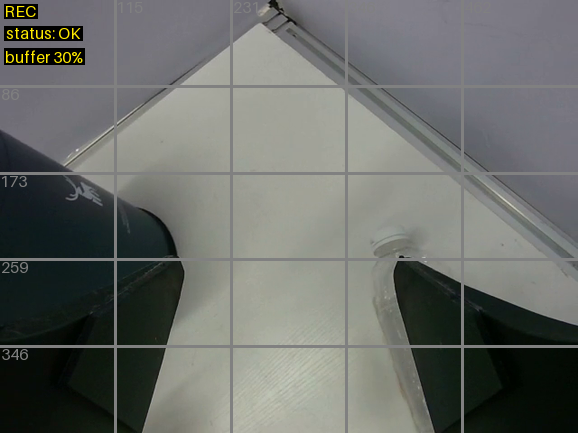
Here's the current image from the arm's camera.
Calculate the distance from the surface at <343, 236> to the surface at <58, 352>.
0.381 meters
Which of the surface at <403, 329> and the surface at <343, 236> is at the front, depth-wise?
the surface at <403, 329>
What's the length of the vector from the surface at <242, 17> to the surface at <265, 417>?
0.631 meters
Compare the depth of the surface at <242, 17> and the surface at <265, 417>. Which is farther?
the surface at <242, 17>
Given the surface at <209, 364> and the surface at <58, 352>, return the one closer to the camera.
the surface at <58, 352>
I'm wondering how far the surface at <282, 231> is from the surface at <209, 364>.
0.183 meters
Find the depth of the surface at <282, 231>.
0.459 meters
